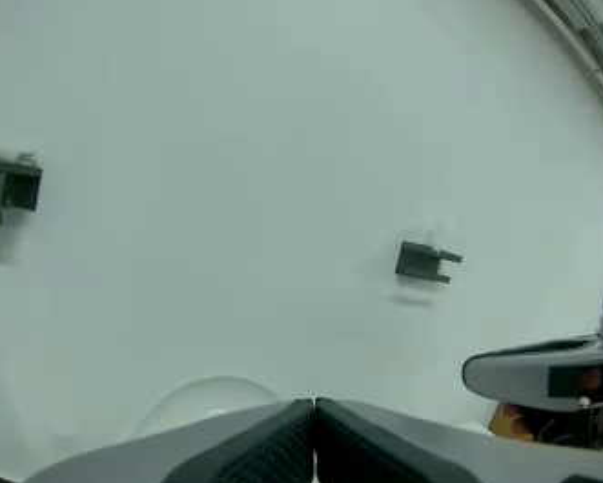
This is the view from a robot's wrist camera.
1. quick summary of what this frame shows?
A wrist camera view of a pale, smooth surface with a small dark pronged piece right of center, another dark piece at the left edge, a round whitish shape near the bottom, gripper fingers along the bottom, and a second grey device at the right.
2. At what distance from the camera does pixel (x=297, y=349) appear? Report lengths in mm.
718
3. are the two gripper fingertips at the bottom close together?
Yes, the dark fingertips meet or nearly meet at the bottom center.
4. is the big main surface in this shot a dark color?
No, the main surface is white or very pale.
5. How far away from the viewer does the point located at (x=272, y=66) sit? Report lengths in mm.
628
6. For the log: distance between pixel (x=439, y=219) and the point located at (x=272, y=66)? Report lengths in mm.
619
